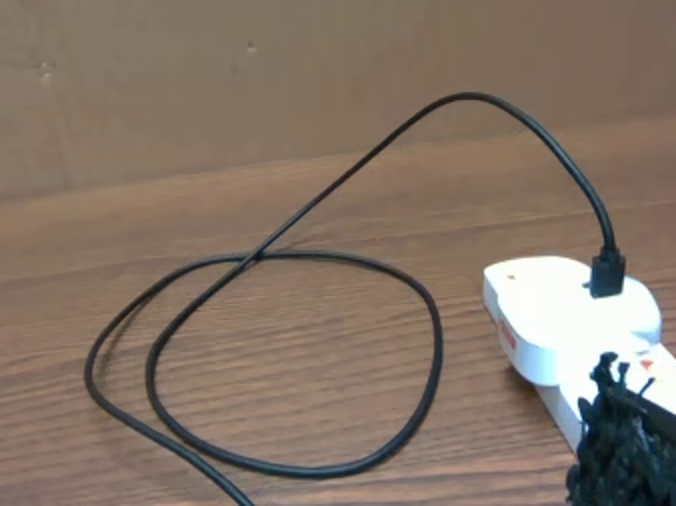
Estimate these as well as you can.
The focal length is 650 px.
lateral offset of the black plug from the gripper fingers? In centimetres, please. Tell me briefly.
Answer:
Best guess: 15.2 cm right.
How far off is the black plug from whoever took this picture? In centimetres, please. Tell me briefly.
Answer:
Somewhere near 29.8 cm.
